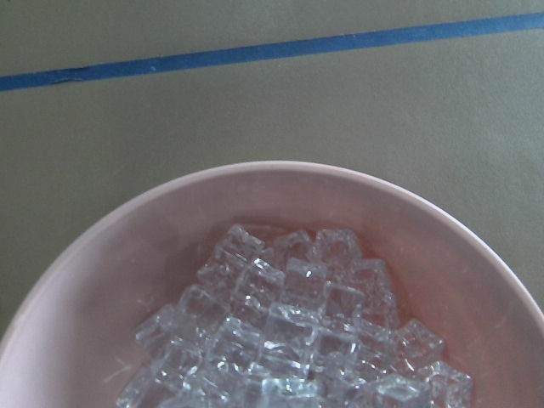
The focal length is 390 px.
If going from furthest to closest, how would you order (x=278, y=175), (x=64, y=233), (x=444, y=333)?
(x=64, y=233)
(x=444, y=333)
(x=278, y=175)

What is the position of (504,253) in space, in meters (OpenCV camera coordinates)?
(0.137, 0.030, 0.233)

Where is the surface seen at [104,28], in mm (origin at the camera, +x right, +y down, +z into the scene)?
(-109, -114, 255)

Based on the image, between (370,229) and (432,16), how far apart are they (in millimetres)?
164

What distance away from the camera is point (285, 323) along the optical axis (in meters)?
0.183

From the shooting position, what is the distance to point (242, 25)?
0.831ft

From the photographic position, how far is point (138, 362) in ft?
0.642

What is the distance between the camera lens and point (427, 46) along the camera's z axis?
0.816 feet

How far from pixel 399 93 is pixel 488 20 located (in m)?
0.076

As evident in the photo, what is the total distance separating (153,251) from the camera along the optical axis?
171mm

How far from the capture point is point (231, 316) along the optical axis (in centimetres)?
18.7

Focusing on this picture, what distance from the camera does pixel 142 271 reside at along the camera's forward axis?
177 mm

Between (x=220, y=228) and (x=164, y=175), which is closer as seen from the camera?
(x=220, y=228)

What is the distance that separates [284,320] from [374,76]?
0.159 m

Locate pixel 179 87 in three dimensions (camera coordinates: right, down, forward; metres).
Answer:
(-0.059, -0.073, 0.249)

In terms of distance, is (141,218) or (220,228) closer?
(141,218)

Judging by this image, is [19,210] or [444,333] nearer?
[444,333]

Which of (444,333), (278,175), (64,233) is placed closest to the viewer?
(278,175)

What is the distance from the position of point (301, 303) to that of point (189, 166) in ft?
0.367

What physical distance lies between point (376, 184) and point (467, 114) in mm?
143

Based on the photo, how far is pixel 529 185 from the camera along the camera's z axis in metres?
0.237

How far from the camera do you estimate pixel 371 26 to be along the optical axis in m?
0.251

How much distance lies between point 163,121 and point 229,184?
4.78 inches
